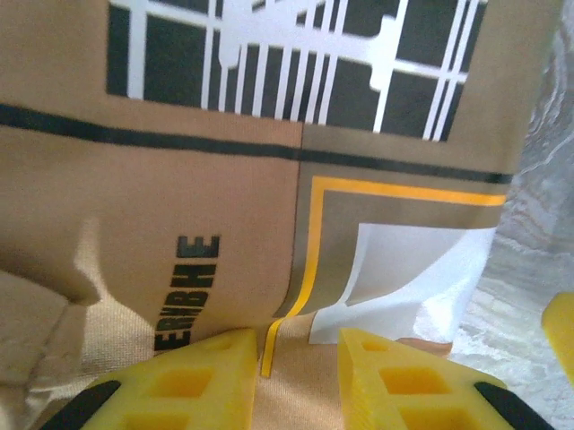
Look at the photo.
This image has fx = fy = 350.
Checking pixel 550,299 against pixel 297,60, the one with less depth is pixel 297,60.
Pixel 169,248 and pixel 550,299 sit about 16cm from each other.
Along the camera's viewing axis, pixel 374,317 is 10cm out.
From the lens, pixel 169,248 is about 7cm away.
The photo places pixel 385,216 at a depth of 9cm.
